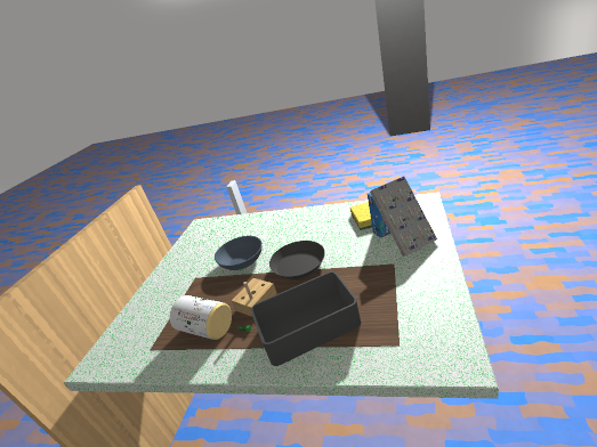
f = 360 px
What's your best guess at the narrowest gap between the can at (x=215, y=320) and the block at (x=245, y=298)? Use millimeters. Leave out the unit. 22
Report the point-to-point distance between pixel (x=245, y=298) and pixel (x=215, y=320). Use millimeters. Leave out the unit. 89
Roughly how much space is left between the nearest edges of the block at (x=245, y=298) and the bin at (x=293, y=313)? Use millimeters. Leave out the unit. 30
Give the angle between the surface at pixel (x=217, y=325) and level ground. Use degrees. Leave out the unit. 90
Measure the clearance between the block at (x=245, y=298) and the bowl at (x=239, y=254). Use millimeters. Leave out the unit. 65
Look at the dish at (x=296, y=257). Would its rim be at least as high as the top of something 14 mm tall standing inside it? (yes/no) yes
